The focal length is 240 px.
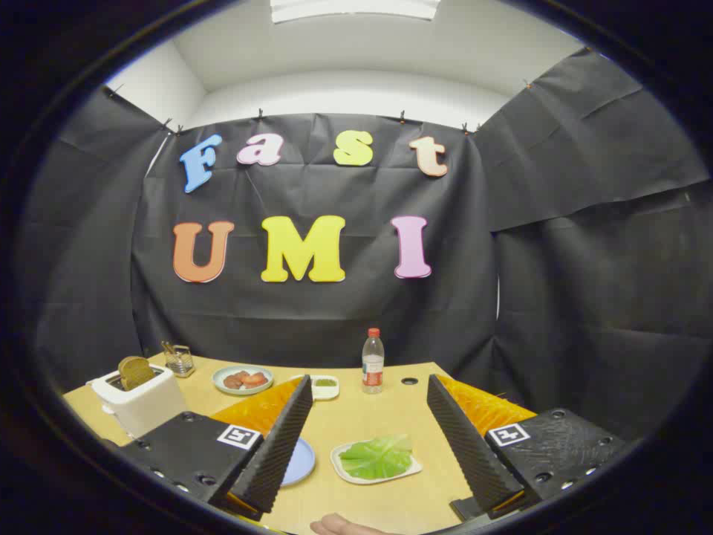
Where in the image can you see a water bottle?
[373,362]

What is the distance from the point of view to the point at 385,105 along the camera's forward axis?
1066 millimetres

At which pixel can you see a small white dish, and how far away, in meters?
[324,386], 0.634 meters

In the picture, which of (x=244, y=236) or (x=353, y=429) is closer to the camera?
(x=353, y=429)

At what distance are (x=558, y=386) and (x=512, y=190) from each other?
959 millimetres

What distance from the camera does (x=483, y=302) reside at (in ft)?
3.148

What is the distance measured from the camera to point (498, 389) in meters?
0.824

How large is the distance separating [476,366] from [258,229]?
4.046 feet

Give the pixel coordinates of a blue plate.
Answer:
(299, 461)

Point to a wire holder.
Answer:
(179, 360)

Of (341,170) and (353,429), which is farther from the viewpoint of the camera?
(341,170)

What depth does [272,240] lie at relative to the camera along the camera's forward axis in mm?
985

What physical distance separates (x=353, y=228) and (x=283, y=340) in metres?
0.625

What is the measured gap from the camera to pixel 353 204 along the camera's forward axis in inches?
40.63

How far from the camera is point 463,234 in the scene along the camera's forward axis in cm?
100.7

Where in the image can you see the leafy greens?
(376,455)

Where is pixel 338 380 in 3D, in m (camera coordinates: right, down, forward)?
(-0.065, 0.409, 0.677)

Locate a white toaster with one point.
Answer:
[140, 401]

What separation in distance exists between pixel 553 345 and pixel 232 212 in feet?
4.868

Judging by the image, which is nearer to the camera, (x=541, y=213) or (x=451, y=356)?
(x=541, y=213)

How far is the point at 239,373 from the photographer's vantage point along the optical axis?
657mm

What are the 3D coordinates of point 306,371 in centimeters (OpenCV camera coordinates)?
(-18.9, 42.9, 77.6)

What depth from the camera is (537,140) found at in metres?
0.633
